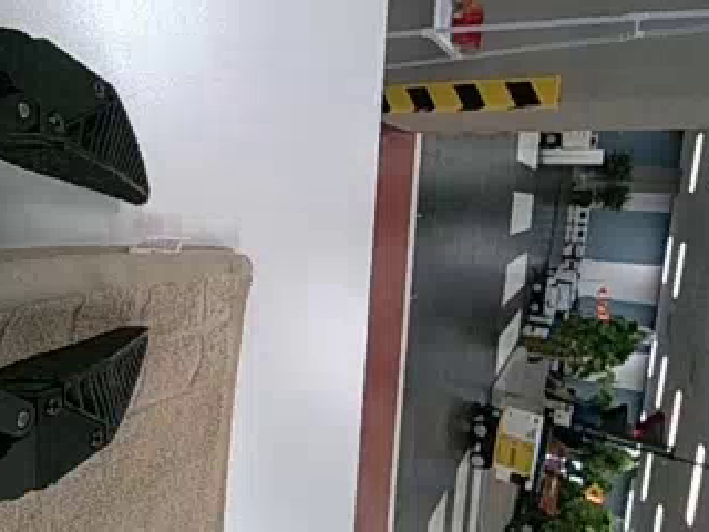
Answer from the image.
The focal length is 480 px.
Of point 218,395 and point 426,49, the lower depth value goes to point 218,395.
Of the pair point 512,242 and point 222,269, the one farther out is point 512,242.
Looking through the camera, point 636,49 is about five feet away.
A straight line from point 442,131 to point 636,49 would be three feet long.
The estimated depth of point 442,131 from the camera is eight feet.
